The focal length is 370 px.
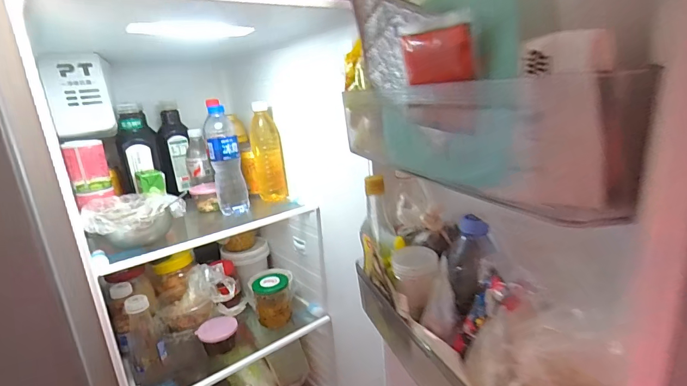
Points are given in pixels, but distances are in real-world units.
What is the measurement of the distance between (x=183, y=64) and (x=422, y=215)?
0.787 m

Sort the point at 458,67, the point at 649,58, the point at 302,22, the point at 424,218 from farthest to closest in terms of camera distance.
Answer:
the point at 302,22
the point at 424,218
the point at 458,67
the point at 649,58

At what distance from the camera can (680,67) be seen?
0.676 feet

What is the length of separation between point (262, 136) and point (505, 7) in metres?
0.651

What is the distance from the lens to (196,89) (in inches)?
38.79

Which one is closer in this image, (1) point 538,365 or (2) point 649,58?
(2) point 649,58

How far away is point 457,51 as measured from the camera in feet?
0.876

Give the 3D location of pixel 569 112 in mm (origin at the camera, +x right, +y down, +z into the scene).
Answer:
(134, -48, 218)

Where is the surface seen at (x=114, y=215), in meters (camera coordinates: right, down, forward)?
(-0.407, 0.040, 0.655)

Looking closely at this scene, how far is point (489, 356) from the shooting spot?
0.331 meters

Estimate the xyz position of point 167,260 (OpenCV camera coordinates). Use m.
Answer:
(-0.448, 0.171, 0.940)

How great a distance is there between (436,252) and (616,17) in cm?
29.5

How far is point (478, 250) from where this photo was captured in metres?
0.418

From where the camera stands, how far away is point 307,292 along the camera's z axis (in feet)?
3.108

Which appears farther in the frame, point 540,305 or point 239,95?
point 239,95

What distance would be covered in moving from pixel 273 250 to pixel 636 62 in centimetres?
93.6

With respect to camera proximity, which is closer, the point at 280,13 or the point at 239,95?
the point at 280,13

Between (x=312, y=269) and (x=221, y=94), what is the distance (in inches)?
21.12

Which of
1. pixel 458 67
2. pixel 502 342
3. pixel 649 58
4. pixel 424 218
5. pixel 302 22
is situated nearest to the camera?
pixel 649 58

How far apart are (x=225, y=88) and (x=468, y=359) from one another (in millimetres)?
900

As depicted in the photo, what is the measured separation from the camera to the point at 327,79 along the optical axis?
0.741 metres

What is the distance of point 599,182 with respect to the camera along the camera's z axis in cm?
21.9

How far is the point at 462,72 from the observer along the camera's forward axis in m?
0.272
